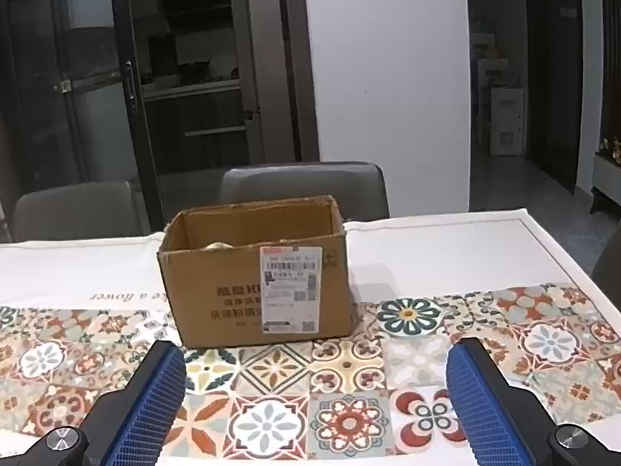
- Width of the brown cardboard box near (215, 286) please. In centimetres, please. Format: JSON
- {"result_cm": 22.8}
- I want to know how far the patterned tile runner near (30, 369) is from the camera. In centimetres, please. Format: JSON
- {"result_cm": 55.5}
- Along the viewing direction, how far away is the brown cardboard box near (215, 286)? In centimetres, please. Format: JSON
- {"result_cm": 55.3}
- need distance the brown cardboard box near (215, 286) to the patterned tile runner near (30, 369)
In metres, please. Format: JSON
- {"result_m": 0.327}
